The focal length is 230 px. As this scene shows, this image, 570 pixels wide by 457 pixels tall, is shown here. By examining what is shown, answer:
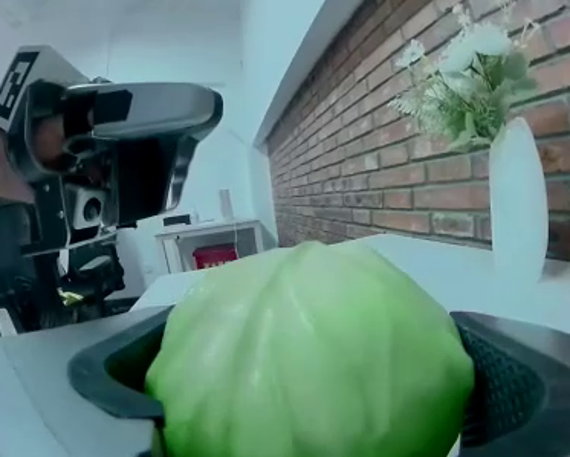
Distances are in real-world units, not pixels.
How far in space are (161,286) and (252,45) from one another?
6.019 ft

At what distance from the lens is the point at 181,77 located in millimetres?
2012

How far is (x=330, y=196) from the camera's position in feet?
3.224

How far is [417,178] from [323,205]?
24.07 inches

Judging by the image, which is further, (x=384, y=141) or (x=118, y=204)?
(x=384, y=141)

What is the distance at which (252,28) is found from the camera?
4.584 ft

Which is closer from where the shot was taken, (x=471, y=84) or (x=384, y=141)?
(x=471, y=84)

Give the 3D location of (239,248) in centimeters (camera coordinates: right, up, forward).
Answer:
(-39.2, -17.2, 197.9)

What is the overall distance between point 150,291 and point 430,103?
1.781 feet

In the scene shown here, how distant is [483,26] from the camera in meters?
0.134

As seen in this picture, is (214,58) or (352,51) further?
(214,58)

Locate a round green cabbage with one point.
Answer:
(309, 385)

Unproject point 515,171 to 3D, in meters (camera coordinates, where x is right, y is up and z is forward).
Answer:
(0.268, 0.060, 0.188)

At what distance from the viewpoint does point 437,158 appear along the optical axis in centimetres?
41.7

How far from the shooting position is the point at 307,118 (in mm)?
1092

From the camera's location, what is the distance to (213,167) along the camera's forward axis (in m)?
2.153

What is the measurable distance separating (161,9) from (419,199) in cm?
322.4

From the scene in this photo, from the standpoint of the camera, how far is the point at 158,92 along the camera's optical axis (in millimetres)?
119
